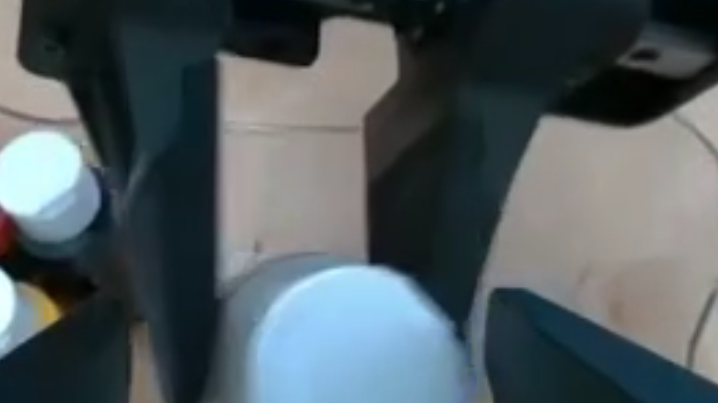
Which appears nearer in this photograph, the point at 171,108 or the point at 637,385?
the point at 637,385

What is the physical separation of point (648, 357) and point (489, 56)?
0.066 metres

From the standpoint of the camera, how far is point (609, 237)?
336mm

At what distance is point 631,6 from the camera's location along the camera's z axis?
148 mm

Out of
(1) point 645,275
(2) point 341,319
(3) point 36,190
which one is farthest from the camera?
(1) point 645,275

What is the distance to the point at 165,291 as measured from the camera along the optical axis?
120 millimetres

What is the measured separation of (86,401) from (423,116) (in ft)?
0.295

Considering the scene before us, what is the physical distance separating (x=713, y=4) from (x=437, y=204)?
0.068 m

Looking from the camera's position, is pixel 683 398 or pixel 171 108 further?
pixel 171 108

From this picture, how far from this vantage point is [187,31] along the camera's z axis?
12.5 centimetres

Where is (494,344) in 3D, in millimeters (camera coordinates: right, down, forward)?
(15, 17, 110)

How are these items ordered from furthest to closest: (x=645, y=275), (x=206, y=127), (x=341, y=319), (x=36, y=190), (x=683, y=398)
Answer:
(x=645, y=275), (x=36, y=190), (x=206, y=127), (x=341, y=319), (x=683, y=398)

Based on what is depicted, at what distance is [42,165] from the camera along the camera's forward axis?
0.235m

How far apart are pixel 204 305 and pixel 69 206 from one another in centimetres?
12.6

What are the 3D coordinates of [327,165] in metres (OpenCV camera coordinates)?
(-0.014, -0.014, 0.350)

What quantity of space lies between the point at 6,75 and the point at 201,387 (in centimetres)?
29.5

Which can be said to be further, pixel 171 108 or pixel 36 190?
pixel 36 190

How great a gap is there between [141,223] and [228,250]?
214mm

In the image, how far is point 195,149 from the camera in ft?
0.409

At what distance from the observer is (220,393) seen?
11.4 cm

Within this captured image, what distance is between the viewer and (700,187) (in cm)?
34.3

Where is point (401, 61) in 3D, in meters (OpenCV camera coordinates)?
(0.007, -0.027, 0.175)

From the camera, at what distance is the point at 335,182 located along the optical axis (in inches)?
13.66
